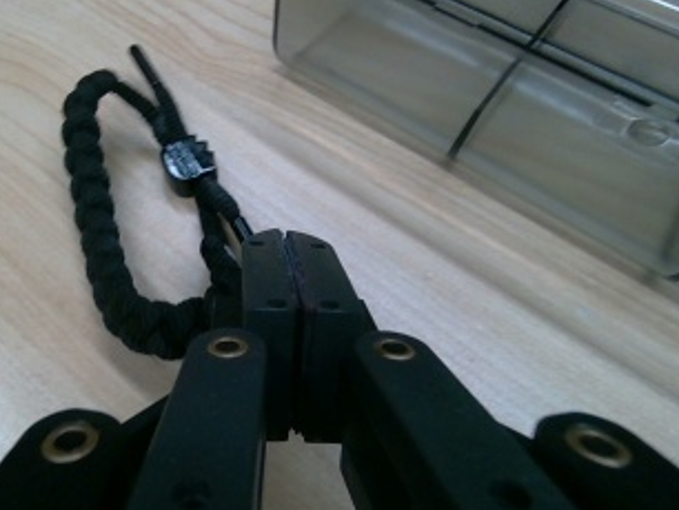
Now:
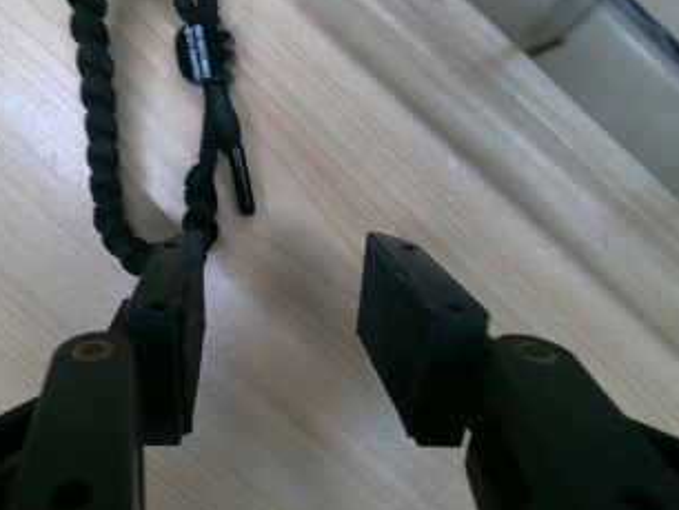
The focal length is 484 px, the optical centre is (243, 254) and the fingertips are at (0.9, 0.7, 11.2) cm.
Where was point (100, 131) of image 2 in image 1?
[103, 232]
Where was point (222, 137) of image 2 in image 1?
[222, 210]
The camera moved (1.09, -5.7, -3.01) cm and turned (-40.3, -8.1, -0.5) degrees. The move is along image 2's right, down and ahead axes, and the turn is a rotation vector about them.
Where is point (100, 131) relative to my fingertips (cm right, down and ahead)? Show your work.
In image 1: (103, 232)
Lens distortion: small
With the camera's turn undone = (103, 232) rotated by (40.3, 8.1, 0.5) degrees = (144, -188)
Parallax in y = -188 - 131 = -319 px
Pixels from centre = -188 - 254 = -442 px
Depth = (focal length * move down - pixels from centre * move ahead) / parallax = (484 * (-5.7) - (-442) * (-3.01)) / (-319) = (-2758.8 - 1330.42) / (-319) = -4089.22 / (-319) = 12.8 cm
Right of the camera = (x - centre x) * depth / focal length = (100 - 243) * 12.8 / 484 = -3.8 cm
Down from the camera = (y - centre y) * depth / focal length = (131 - 254) * 12.8 / 484 = -3.3 cm
Offset = (right, down, depth) - fingertips = (-3.8, -3.3, 12.8) - (0.9, 0.7, 11.2) = (-4.7, -4.0, 1.6) cm
Between the fingers? no
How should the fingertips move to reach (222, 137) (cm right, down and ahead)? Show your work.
In image 1: (222, 210)
Lens distortion: small
With the camera's turn undone = (222, 210) rotated by (40.3, 8.1, 0.5) degrees = (302, -241)
Parallax in y = -241 - 137 = -378 px
Pixels from centre = -241 - 254 = -495 px
Depth = (focal length * move down - pixels from centre * move ahead) / parallax = (484 * (-5.7) - (-495) * (-3.01)) / (-378) = (-2758.8 - 1489.95) / (-378) = -4248.75 / (-378) = 11.2 cm
Right of the camera = (x - centre x) * depth / focal length = (222 - 243) * 11.2 / 484 = -0.5 cm
Down from the camera = (y - centre y) * depth / focal length = (137 - 254) * 11.2 / 484 = -2.7 cm
Offset = (right, down, depth) - fingertips = (-0.5, -2.7, 11.2) - (0.9, 0.7, 11.2) = (-1.4, -3.4, 0.0) cm
Between the fingers? no
